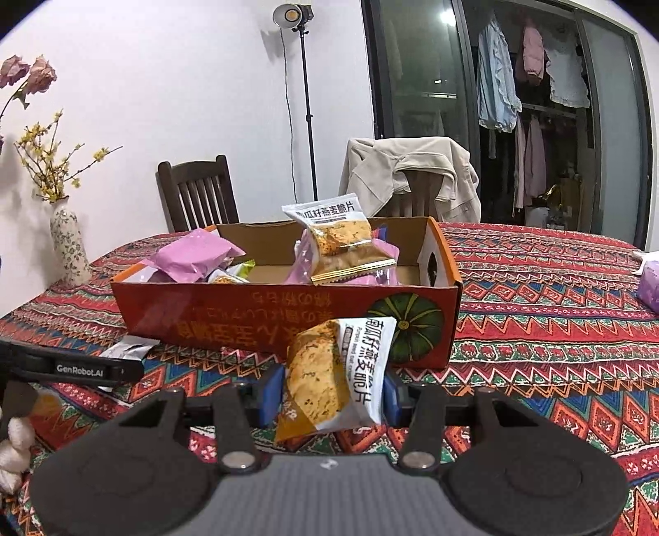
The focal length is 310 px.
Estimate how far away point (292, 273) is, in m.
0.222
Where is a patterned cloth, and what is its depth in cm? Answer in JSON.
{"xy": [555, 328], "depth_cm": 24.1}
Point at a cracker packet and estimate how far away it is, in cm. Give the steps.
Pixel: (337, 360)
Opposite edges: (328, 432), (344, 318)
Span in the image = √((344 − 328)² + (432 − 318)²) = 115 px
Real span ≈ 4.8 cm
Depth = focal length × real span ÷ span in the image = 310 × 4.8 ÷ 115 = 12.9 cm
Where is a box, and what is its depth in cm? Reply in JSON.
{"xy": [257, 317], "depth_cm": 22.7}
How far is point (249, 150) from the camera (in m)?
1.353
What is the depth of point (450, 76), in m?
1.522
